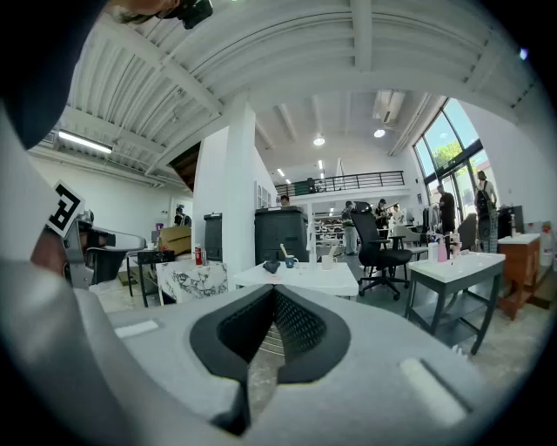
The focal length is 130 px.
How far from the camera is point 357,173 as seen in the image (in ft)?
17.450

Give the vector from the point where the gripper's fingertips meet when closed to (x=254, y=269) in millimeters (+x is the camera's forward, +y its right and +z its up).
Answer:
(830, -166, -302)

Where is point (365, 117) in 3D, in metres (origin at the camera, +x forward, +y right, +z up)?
(3.727, 3.409, 4.049)

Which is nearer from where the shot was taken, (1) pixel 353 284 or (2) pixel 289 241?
(1) pixel 353 284

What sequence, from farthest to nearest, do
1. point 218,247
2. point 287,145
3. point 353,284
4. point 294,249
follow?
point 287,145 → point 218,247 → point 294,249 → point 353,284

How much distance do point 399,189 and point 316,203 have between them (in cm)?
368.8

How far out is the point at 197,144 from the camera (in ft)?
6.741

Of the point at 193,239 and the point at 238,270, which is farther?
the point at 193,239

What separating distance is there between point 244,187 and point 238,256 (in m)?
0.615

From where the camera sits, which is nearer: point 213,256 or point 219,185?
point 213,256

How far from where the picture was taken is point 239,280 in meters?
0.737

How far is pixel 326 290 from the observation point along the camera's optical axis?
546 mm

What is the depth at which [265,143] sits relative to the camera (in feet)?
19.390

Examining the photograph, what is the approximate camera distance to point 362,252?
1354mm

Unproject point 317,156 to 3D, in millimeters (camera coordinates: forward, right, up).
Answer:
(5694, 1852, 3078)

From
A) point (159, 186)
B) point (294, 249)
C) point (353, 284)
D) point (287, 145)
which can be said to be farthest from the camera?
point (287, 145)

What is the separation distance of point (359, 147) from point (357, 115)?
150.6cm

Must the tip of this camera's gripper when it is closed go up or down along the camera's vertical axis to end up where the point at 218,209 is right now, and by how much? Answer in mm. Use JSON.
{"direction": "up", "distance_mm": 242}

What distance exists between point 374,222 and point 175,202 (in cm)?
506.3

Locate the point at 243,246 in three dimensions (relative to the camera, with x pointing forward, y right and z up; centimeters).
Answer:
(109.6, -29.6, -20.8)

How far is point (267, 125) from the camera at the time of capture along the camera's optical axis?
5058 millimetres

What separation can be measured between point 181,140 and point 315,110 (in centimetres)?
481.6

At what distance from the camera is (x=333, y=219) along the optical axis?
5101mm

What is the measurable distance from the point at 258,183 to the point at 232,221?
180.9cm

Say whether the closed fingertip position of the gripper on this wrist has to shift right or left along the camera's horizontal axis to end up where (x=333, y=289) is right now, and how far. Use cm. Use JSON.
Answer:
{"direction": "right", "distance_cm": 26.2}

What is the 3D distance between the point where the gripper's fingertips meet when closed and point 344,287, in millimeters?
574

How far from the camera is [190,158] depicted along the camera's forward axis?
2.243 m
